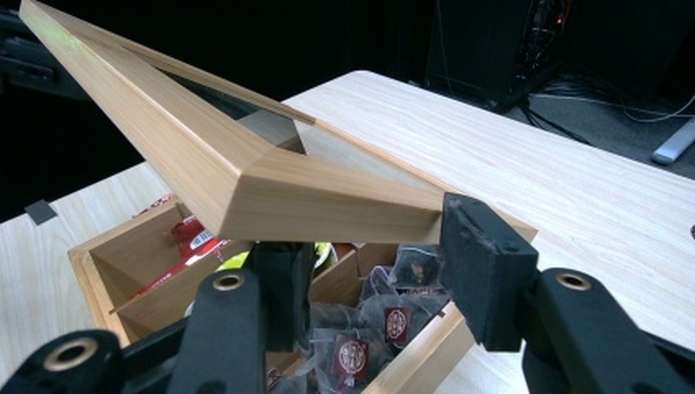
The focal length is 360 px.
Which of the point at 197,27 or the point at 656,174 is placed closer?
the point at 656,174

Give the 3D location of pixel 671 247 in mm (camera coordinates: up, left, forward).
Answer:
(-46, -294, 321)

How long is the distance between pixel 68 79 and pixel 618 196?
18.98 inches

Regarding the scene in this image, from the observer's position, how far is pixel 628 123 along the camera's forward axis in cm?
169.6

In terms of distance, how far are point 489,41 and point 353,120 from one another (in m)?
1.297

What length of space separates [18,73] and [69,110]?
3.013 feet

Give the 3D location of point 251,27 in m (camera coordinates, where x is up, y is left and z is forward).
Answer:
(0.554, 0.312, 1.161)

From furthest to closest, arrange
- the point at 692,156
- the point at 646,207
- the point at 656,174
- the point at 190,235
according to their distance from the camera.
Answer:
the point at 692,156 > the point at 656,174 > the point at 646,207 > the point at 190,235

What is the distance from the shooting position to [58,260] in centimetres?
35.1

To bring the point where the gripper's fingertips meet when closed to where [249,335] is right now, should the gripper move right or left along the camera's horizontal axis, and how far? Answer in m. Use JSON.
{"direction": "left", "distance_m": 0.024}

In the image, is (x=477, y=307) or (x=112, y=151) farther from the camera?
(x=112, y=151)

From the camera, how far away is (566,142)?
1.490ft

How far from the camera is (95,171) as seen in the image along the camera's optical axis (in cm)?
103.3

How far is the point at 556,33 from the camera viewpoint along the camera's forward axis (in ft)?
5.988

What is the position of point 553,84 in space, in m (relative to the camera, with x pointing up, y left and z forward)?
(0.643, -1.187, 2.036)

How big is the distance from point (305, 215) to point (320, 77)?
4.887 ft

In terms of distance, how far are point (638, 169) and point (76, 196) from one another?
663mm

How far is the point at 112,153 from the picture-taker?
1041 millimetres

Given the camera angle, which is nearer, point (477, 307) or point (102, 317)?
point (477, 307)

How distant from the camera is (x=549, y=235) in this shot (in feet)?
1.109

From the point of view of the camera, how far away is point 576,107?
72.28 inches

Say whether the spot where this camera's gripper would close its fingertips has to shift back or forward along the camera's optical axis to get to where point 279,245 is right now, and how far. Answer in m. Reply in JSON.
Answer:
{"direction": "back", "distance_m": 0.037}

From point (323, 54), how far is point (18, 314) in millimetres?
1321

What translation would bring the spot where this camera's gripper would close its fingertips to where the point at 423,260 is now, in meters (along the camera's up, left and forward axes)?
(-0.036, -0.043, 0.127)

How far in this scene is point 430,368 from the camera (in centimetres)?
20.1

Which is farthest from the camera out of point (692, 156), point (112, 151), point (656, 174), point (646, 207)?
point (692, 156)

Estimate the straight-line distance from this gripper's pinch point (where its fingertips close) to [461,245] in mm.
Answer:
34
